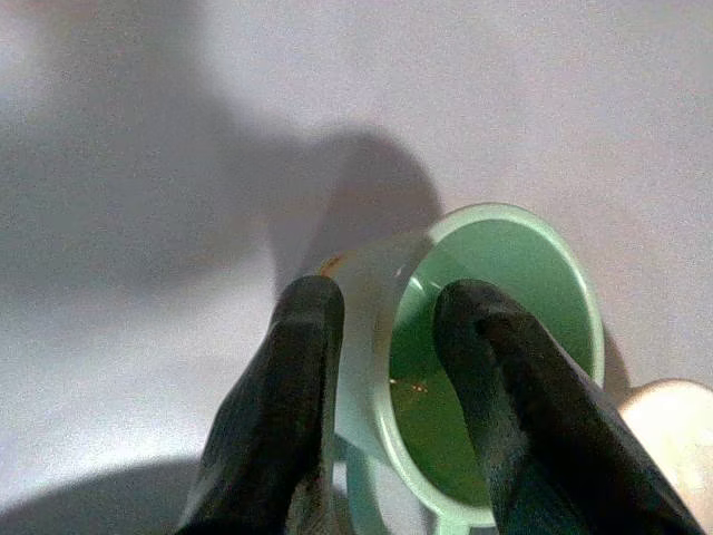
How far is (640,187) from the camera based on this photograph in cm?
27.1

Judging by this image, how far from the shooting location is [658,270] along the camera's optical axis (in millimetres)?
272

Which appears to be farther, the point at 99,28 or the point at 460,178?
the point at 460,178

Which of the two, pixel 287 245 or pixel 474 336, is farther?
pixel 287 245

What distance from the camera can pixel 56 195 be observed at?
0.467ft

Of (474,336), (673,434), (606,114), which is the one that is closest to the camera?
(474,336)

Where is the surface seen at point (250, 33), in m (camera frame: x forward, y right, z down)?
(0.173, -0.041, -0.088)

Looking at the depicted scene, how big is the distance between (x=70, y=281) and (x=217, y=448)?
109 mm

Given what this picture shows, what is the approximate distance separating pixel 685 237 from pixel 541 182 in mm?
126

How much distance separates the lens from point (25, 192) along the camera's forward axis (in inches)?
5.49

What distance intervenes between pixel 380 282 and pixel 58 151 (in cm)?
11.5

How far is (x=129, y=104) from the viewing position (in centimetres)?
15.4

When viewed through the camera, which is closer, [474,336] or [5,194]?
[474,336]

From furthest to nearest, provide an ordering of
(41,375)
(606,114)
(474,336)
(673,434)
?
(606,114)
(673,434)
(41,375)
(474,336)

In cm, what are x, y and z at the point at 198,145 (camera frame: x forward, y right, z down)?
(16.1, -5.7, -4.1)

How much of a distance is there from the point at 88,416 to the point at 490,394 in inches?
5.09

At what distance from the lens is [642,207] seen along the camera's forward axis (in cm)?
27.0

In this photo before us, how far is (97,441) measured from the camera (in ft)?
0.463

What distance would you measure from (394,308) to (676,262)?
264 millimetres

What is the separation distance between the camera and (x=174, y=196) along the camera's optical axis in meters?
0.156

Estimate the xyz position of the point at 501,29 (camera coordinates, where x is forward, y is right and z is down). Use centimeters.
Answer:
(23.3, 7.5, -12.0)

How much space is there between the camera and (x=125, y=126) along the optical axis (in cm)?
15.3

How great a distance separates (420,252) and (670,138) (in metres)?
0.271
